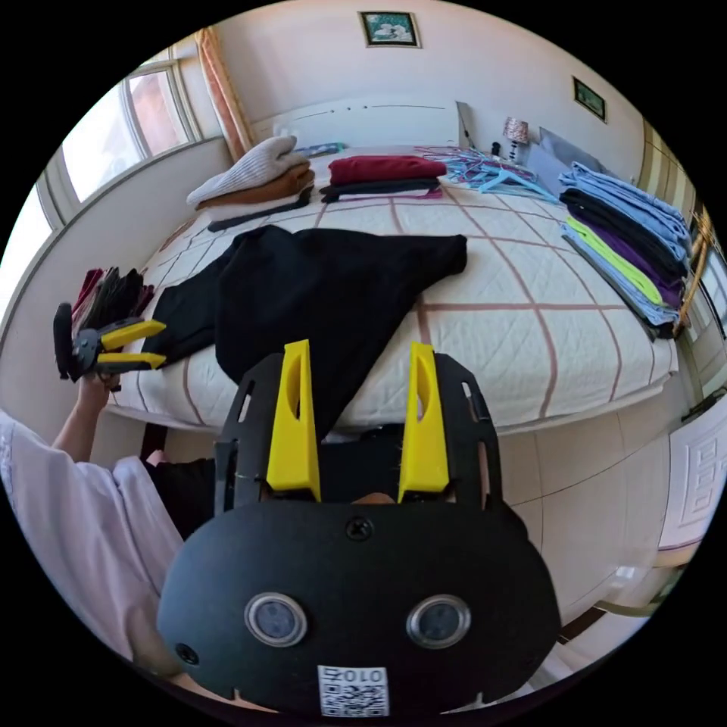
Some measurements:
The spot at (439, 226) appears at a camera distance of 15.3 inches.
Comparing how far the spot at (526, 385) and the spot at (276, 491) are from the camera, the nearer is the spot at (276, 491).
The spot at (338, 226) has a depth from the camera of 16.8 inches.
